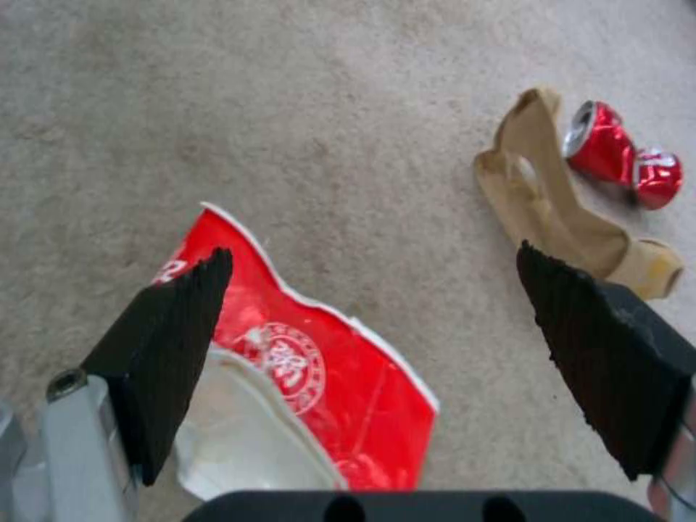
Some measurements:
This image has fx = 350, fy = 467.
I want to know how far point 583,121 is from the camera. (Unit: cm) Approx. 38.7cm
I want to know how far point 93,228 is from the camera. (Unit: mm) Approx. 190mm
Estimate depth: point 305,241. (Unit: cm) Approx. 23.1cm
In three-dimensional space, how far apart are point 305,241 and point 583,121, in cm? Approx. 34.4cm
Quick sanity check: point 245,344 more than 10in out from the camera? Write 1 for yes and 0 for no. 0
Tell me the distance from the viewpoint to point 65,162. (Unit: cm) Approx. 19.7cm
